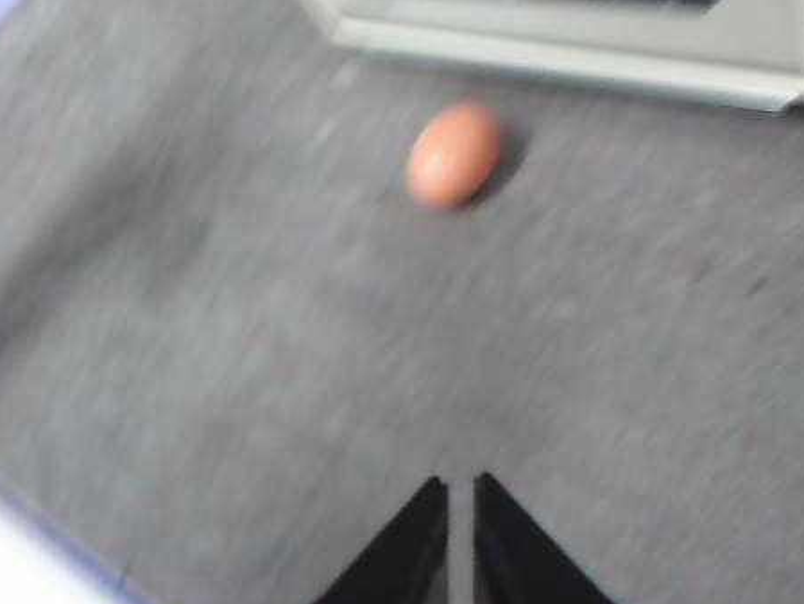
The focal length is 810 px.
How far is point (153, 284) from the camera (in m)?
0.500
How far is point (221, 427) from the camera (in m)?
0.423
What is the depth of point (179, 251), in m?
0.507
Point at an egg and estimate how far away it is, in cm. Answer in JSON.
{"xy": [455, 151], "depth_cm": 41.8}
